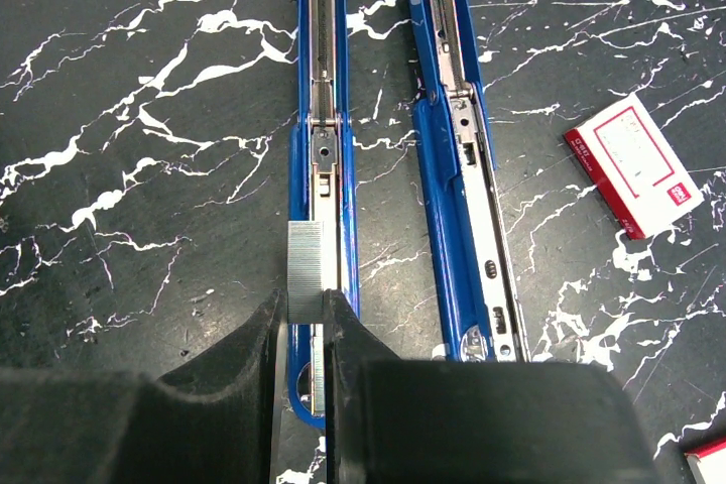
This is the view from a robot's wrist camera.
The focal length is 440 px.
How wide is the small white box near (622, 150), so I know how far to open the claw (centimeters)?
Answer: about 4.2 cm
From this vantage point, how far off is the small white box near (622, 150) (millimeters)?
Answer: about 227 mm
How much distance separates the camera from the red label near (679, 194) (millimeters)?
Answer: about 226 mm
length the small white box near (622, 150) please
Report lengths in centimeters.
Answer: about 6.9 cm
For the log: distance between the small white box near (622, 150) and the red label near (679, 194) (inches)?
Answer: about 1.5 in
